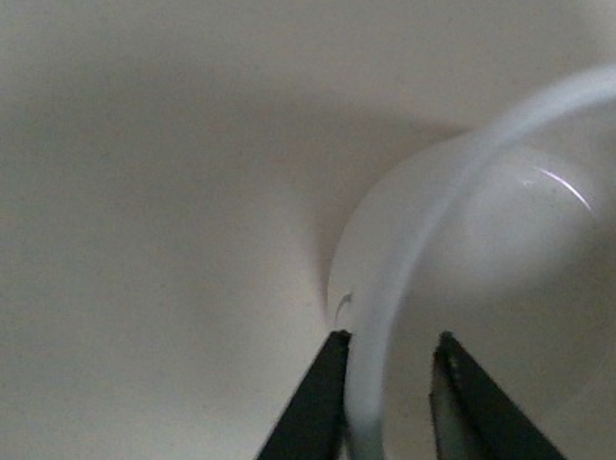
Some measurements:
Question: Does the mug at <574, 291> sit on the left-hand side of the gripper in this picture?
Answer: No.

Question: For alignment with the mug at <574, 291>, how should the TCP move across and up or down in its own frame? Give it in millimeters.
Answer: 58 to the right; 33 down

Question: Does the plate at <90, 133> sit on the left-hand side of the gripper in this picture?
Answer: Yes.

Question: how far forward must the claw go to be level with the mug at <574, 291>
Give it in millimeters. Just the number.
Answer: 54

